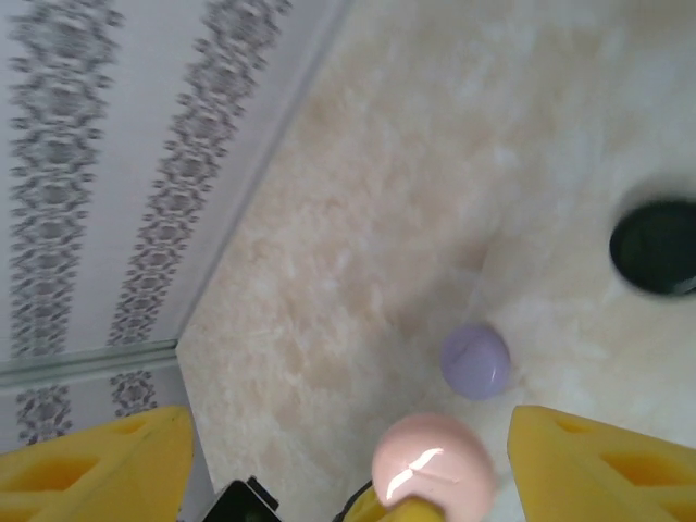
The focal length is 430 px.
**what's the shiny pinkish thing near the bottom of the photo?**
it's a smooth, glossy, rounded peach-pink object, but i can't tell exactly what it is.

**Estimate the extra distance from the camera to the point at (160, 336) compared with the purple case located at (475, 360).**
52.9 cm.

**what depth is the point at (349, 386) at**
40.5 cm.

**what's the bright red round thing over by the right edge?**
it's not red, it's very dark, almost black

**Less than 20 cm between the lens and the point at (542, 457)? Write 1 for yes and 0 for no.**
1

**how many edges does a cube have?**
twelve

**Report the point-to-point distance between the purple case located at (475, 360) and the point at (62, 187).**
45.5 cm.

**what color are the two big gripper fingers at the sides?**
yellow

